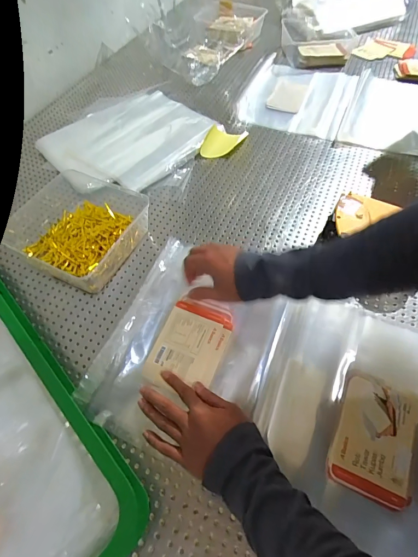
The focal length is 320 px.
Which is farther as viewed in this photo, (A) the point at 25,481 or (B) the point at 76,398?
(B) the point at 76,398

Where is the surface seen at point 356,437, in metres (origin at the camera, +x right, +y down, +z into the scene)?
(0.187, 0.200, 0.408)

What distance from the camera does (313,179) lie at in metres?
0.706

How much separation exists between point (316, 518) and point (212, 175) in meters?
0.623

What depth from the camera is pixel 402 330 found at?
0.490 meters

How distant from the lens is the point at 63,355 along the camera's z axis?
48.8cm

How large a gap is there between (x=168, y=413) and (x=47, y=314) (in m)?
0.257

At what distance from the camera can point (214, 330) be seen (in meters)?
0.494

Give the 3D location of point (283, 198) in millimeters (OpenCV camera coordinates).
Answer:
(155, -166, 672)

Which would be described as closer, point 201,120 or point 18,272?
point 18,272

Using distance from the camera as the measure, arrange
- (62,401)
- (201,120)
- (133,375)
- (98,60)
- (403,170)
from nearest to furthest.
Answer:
1. (62,401)
2. (133,375)
3. (403,170)
4. (201,120)
5. (98,60)

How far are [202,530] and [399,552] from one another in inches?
8.60

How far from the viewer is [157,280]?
1.705 ft

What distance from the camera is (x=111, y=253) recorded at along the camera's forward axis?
566 millimetres

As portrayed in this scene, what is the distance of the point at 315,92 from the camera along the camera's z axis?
893 mm

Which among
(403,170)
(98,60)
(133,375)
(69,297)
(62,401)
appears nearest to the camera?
(62,401)

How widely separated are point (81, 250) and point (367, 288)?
1.498 feet

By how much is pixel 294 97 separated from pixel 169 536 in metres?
0.995

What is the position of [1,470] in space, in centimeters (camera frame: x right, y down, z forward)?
(-21.7, 20.1, 33.8)

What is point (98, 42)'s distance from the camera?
3.125ft

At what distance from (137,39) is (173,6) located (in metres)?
0.220

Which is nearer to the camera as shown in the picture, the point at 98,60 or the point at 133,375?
the point at 133,375

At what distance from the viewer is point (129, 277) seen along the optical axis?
22.00 inches
